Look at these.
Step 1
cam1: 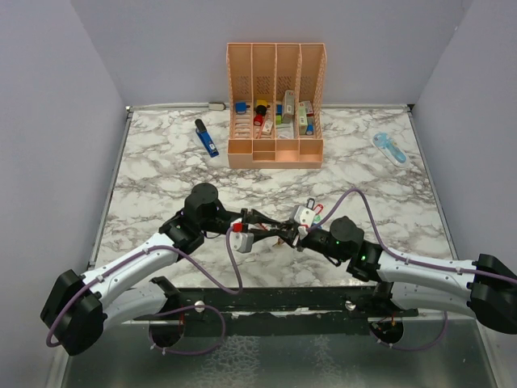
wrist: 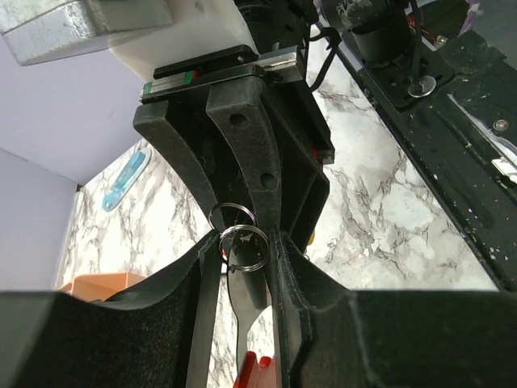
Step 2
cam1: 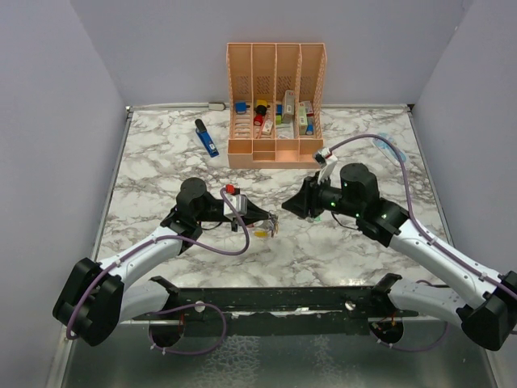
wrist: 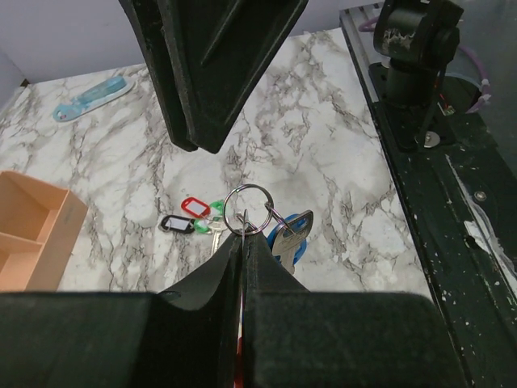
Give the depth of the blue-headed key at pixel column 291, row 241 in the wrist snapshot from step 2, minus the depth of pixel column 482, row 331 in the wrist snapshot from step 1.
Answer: 12.1cm
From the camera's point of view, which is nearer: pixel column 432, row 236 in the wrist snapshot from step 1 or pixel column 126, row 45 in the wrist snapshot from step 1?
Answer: Pixel column 126, row 45 in the wrist snapshot from step 1
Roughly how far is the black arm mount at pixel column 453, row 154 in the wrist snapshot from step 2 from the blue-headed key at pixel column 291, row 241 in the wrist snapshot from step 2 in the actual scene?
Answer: Roughly 33.7cm
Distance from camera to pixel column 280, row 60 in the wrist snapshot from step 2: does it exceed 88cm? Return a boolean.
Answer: False
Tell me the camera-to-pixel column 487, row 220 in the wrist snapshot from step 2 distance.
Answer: Roughly 33.1cm
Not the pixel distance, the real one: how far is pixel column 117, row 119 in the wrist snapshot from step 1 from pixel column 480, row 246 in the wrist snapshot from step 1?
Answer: Roughly 75.0cm
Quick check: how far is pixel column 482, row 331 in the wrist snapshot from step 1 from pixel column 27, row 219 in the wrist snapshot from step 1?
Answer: Roughly 89.1cm
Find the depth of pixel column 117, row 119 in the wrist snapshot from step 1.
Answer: Roughly 74.8cm
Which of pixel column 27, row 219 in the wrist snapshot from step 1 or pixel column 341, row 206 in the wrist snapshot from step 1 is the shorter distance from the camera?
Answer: Pixel column 341, row 206 in the wrist snapshot from step 1
